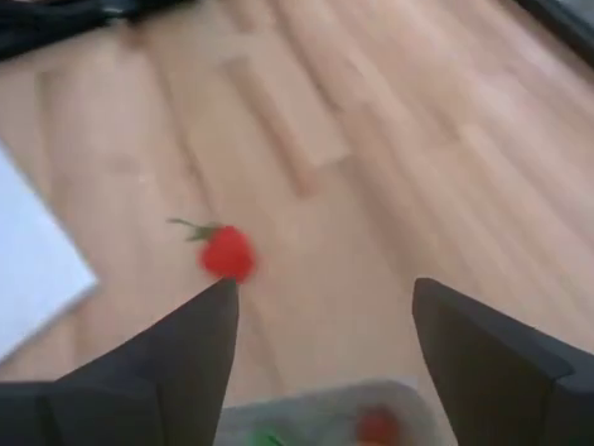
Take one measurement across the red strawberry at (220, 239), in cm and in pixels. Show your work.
Real size ~ 3.2 cm
Endpoints: (200, 255), (235, 229)
Size in the image = sqrt((235 - 200)**2 + (255 - 229)**2) = 44 px
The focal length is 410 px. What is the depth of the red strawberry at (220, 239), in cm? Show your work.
Distance from the camera = focal length * real size / size in the image = 410 * 3.2 / 44 = 29.8 cm
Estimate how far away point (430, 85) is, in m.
0.407
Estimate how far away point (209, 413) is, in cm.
8.1
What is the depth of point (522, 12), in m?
0.444
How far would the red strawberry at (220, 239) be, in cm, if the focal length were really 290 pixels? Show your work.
Distance from the camera = focal length * real size / size in the image = 290 * 3.2 / 44 = 21.1 cm
